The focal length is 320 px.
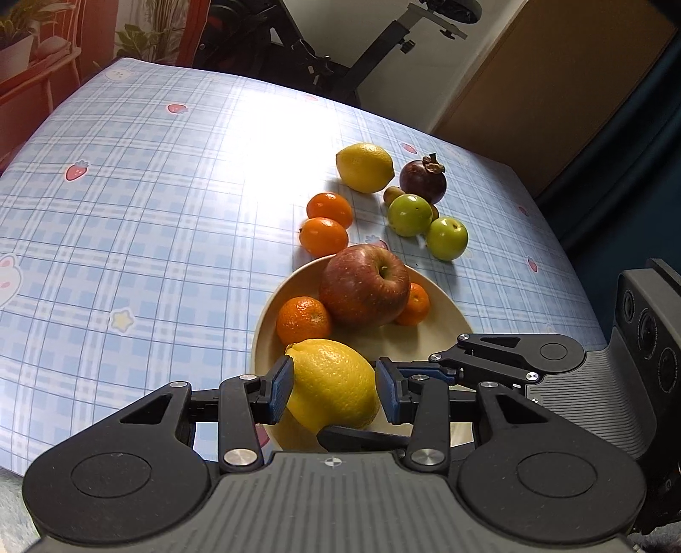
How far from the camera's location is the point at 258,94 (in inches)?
15.71

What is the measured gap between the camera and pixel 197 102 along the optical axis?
337 millimetres

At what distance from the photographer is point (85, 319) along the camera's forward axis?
0.561 feet

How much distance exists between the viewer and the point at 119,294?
0.626 feet

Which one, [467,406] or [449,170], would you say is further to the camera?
[449,170]

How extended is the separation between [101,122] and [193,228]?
216mm

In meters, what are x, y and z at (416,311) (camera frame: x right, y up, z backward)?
(0.065, -0.017, -0.246)

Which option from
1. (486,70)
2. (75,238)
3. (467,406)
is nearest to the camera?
(467,406)

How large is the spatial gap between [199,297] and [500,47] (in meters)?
0.721

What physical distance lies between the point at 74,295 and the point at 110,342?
0.164ft

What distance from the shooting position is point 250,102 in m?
0.376

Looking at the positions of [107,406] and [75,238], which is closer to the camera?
[107,406]

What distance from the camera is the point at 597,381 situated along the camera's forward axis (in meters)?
0.118

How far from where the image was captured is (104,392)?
0.510 feet

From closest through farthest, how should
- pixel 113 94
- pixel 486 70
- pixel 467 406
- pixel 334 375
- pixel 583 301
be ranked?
1. pixel 467 406
2. pixel 334 375
3. pixel 113 94
4. pixel 583 301
5. pixel 486 70

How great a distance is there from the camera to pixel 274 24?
2.589ft

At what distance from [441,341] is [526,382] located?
0.415ft

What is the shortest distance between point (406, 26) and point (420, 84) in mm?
430

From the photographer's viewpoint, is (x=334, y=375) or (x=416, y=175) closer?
(x=334, y=375)

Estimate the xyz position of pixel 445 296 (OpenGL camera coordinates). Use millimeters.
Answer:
(98, -6, -268)

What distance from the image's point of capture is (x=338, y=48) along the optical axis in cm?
104.1

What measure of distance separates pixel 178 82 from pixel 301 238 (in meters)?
0.343

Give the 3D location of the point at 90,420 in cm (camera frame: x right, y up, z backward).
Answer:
(-15.3, -8.2, -14.3)
